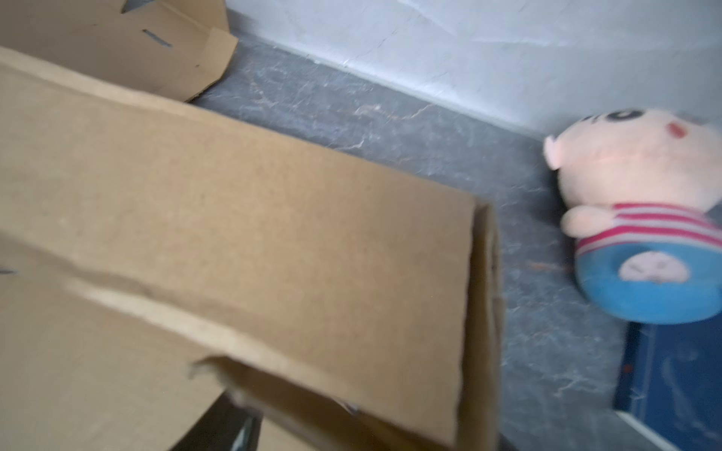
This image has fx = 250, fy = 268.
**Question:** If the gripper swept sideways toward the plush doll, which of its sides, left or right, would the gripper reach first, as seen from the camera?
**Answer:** left

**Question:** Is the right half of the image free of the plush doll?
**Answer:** no

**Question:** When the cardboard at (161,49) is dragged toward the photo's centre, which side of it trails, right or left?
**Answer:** left

